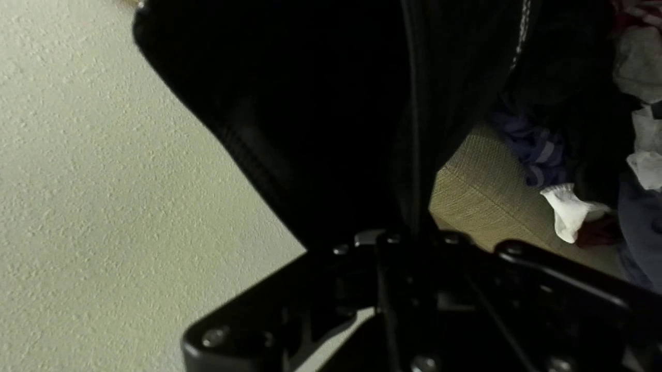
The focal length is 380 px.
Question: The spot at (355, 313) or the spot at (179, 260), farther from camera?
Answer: The spot at (179, 260).

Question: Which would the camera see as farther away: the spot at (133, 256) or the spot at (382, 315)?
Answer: The spot at (133, 256).

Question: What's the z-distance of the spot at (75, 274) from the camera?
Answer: 419 mm.

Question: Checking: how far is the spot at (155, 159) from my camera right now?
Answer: 534 mm.

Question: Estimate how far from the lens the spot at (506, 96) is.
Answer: 559 mm.

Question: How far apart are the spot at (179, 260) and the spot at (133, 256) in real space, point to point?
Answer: 53 mm.

